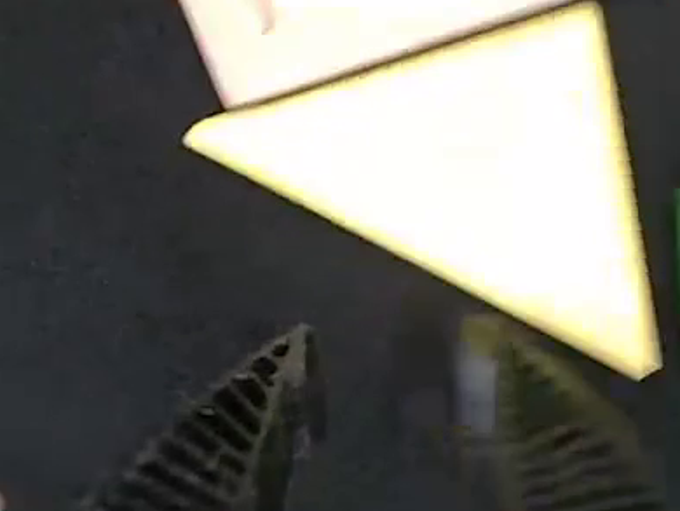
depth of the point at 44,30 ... 13.7 cm
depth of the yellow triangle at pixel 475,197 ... 14.7 cm
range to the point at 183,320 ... 16.5 cm
